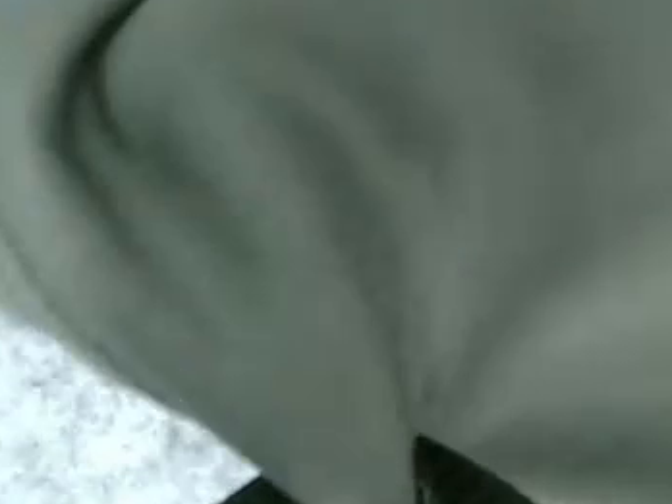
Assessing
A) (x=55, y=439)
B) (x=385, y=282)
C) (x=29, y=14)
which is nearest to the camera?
(x=29, y=14)

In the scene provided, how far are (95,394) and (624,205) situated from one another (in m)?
0.095

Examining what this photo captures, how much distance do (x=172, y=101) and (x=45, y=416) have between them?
68 mm

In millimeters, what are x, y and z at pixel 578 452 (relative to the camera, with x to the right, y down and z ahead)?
(44, 37, 154)

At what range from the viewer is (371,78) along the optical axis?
4.74 inches

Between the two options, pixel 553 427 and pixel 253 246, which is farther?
pixel 553 427

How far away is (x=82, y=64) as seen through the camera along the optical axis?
0.387 ft

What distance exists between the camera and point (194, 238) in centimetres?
12.9

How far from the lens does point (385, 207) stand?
0.425 feet

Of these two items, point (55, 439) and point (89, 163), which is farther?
point (55, 439)

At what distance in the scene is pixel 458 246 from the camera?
0.437 ft

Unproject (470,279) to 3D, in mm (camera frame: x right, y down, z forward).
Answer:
(21, 4, 136)

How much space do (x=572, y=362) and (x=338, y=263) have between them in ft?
0.150

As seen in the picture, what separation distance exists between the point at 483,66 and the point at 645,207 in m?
0.035

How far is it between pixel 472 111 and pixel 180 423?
0.256 feet

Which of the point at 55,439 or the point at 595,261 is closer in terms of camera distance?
the point at 595,261

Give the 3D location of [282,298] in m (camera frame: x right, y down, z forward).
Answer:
(-0.008, 0.007, 0.133)

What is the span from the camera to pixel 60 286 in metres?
0.129

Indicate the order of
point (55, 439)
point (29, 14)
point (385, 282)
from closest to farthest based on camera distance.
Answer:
1. point (29, 14)
2. point (385, 282)
3. point (55, 439)

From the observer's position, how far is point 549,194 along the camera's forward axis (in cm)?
13.0

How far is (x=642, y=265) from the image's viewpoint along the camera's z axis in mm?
137

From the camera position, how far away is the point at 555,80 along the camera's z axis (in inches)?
4.79

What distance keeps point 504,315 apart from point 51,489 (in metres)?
0.092
